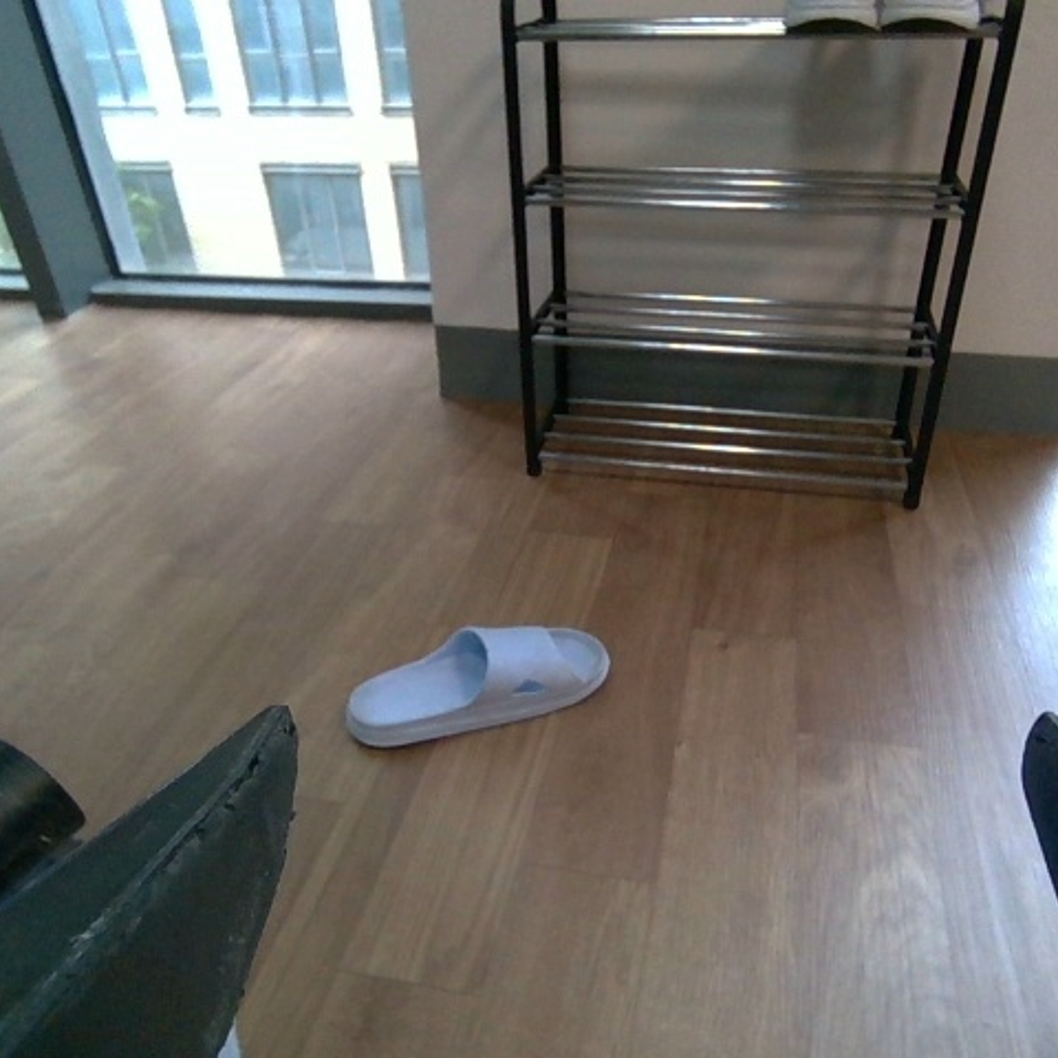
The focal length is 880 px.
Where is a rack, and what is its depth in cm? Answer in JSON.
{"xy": [640, 439], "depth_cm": 129.2}
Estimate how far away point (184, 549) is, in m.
1.048
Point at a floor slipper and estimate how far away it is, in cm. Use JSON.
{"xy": [488, 677], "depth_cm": 79.1}
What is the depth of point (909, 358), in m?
1.195
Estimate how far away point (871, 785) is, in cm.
73.8
